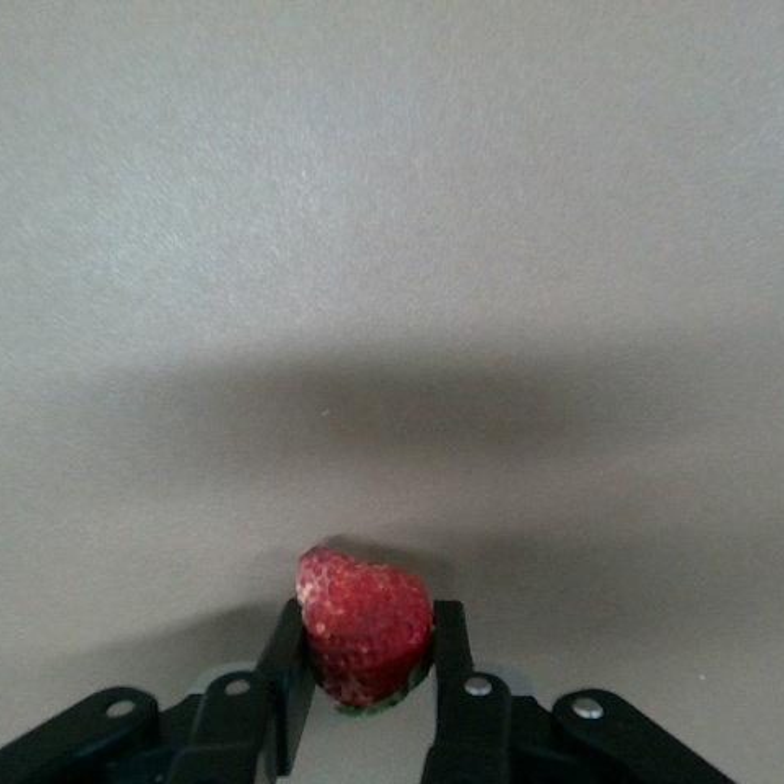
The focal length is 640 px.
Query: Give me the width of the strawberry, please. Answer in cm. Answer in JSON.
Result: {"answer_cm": 2.8}
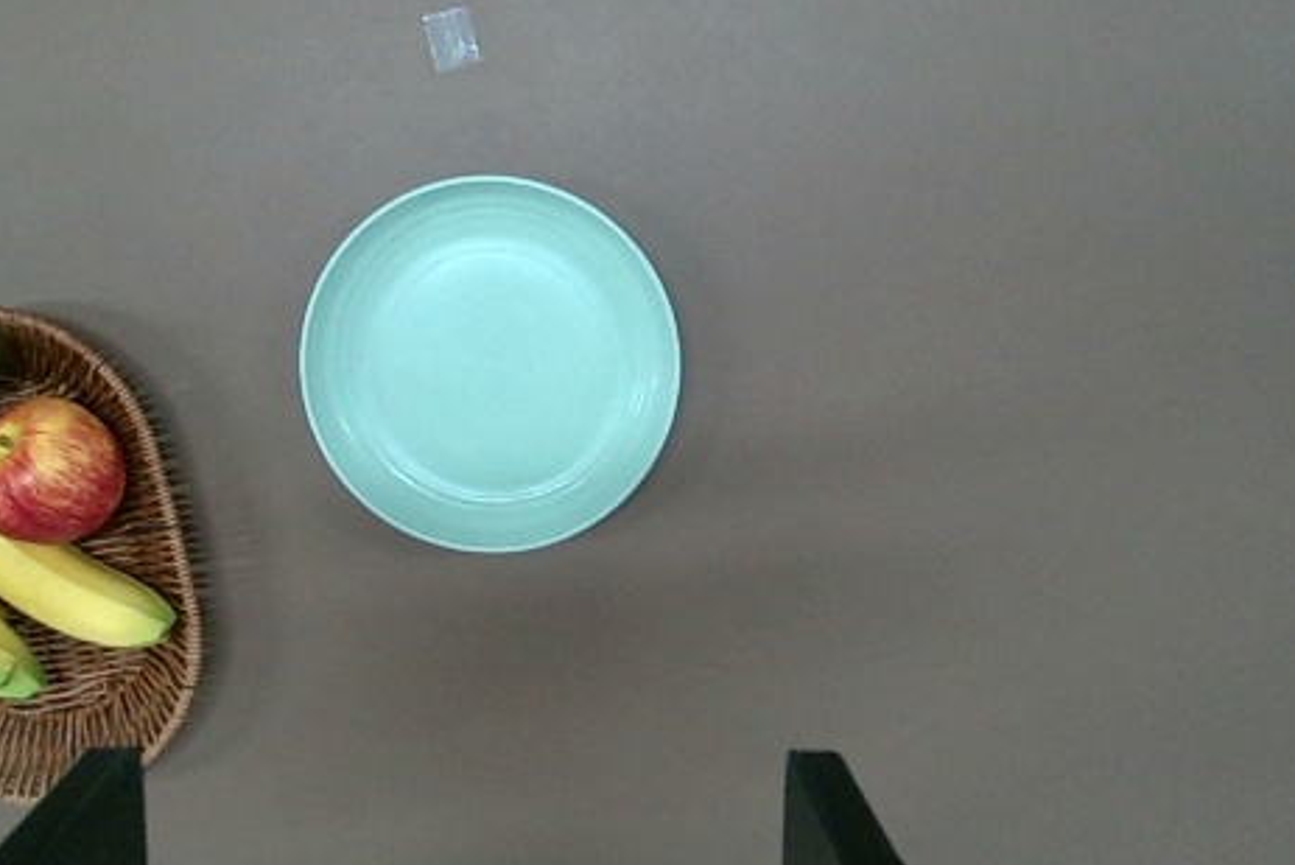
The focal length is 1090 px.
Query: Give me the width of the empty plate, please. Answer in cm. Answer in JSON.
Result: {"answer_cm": 20.0}
